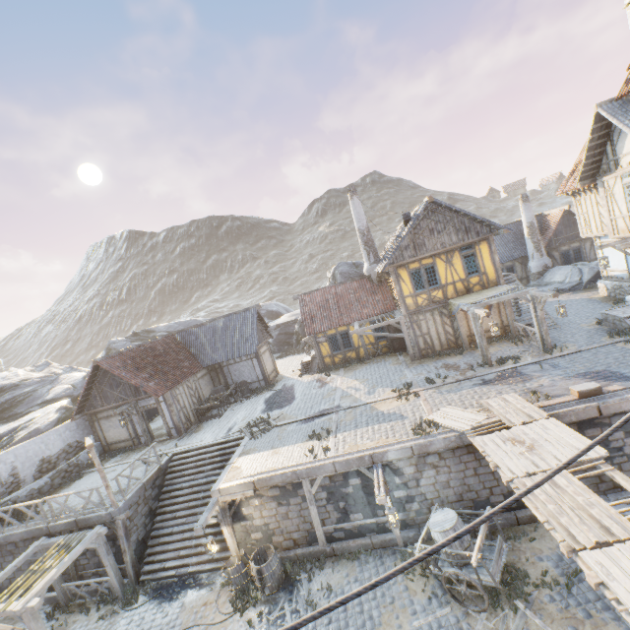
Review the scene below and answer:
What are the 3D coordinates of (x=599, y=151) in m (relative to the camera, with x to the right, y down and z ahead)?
(13.57, -7.80, 15.00)

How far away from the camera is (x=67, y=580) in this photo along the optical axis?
44.8 feet

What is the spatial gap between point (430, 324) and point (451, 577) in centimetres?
1256

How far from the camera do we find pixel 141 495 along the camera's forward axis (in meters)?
14.5

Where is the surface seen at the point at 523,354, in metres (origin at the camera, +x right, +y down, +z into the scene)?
(10.18, 1.95, 15.41)

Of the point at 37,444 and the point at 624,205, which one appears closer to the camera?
the point at 624,205

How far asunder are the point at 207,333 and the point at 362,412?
49.1ft

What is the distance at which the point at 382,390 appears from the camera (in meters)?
16.5

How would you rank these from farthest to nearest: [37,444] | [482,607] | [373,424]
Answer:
1. [37,444]
2. [373,424]
3. [482,607]

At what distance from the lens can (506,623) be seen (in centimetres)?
807

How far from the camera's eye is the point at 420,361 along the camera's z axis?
61.9ft

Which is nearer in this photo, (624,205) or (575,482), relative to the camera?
(575,482)

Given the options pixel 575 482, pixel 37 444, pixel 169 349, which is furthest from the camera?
pixel 169 349

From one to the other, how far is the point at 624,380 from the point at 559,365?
2413 mm

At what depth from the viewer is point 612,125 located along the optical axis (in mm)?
14141

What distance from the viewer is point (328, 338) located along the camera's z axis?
22.9 metres

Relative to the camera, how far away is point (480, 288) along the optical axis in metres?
18.2

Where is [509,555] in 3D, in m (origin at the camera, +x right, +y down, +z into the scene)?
(5.97, 7.39, 9.67)

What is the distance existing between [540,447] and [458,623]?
5.17 m

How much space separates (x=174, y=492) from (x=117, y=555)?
2981 millimetres

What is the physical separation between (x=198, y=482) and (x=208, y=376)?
9363mm

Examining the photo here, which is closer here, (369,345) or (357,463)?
(357,463)

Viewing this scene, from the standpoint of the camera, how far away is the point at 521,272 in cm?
2816
